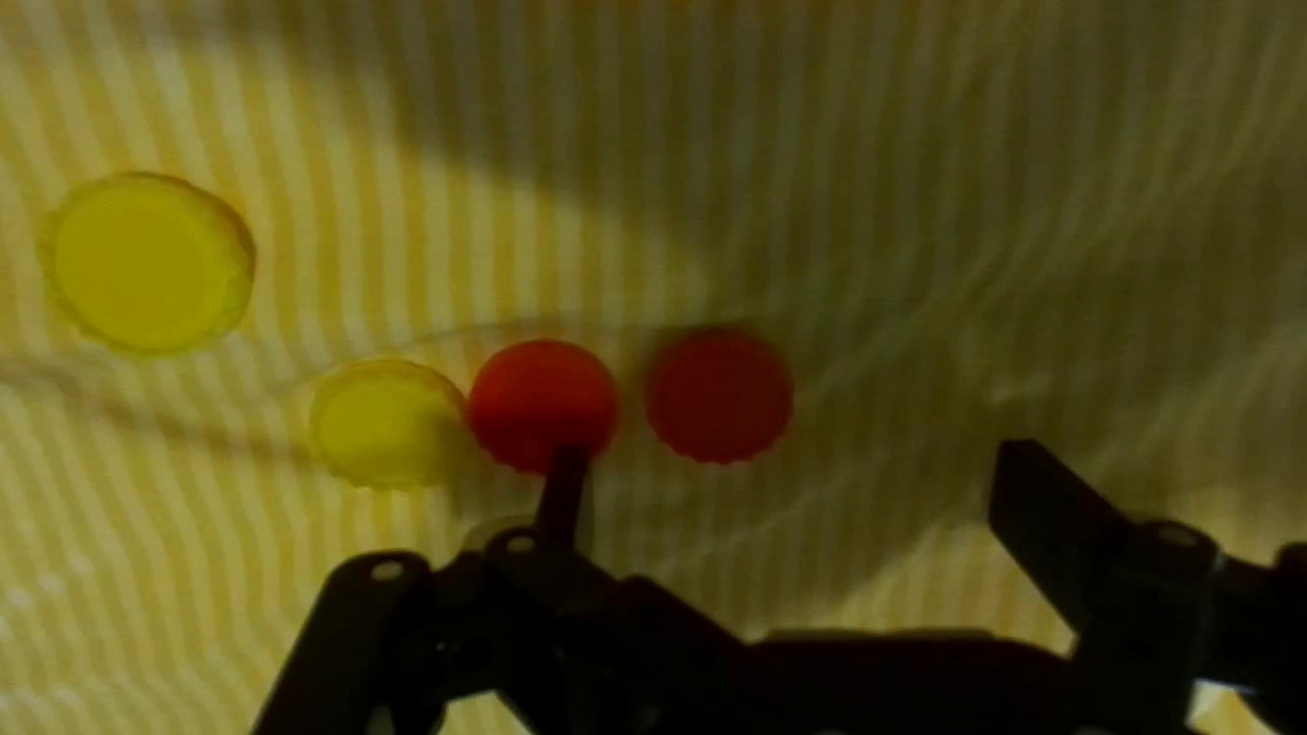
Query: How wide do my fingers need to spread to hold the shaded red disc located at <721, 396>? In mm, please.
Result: Somewhere near 30 millimetres.
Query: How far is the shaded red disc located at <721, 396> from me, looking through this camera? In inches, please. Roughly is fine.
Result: The camera is 6 inches from the shaded red disc located at <721, 396>.
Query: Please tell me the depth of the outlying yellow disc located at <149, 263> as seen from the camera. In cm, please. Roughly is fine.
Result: Close to 13 centimetres.
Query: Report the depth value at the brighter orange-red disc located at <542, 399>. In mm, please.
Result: About 152 millimetres.
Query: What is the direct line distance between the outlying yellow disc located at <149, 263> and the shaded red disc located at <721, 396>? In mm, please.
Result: Approximately 108 millimetres.
